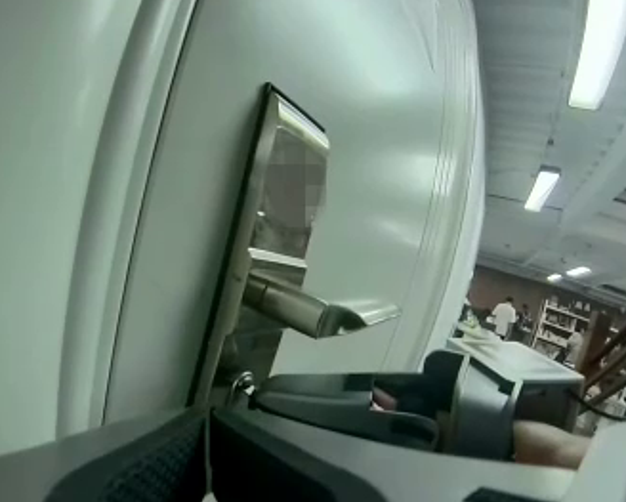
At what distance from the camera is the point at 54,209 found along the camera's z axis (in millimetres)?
68

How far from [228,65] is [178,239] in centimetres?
9.7

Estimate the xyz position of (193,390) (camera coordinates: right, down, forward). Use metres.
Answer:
(-0.070, 0.089, 0.159)

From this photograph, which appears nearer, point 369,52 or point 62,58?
point 62,58

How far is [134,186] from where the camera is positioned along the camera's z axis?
0.102 meters

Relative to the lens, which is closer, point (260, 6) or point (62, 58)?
point (62, 58)

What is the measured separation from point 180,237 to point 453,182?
82.8 centimetres

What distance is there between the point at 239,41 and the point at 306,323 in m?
0.160

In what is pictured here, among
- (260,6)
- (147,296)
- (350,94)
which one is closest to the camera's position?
(147,296)

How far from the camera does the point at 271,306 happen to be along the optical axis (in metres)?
0.166

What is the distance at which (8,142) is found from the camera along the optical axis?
0.158 feet

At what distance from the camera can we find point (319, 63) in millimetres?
207

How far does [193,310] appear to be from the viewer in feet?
0.483

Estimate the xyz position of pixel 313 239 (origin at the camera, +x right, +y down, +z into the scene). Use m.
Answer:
(0.001, -0.009, 0.242)

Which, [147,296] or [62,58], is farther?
[147,296]

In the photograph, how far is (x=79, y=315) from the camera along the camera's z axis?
8.6 centimetres

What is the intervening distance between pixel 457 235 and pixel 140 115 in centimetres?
97.5

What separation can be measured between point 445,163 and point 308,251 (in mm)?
576

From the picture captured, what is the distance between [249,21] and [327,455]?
203mm

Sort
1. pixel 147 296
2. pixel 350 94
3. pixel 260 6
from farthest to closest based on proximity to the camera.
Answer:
pixel 350 94, pixel 260 6, pixel 147 296

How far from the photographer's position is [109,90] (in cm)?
7.9

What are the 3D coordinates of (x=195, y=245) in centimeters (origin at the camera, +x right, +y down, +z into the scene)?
(-5.9, -0.3, 14.0)

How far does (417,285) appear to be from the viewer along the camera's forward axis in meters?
0.658
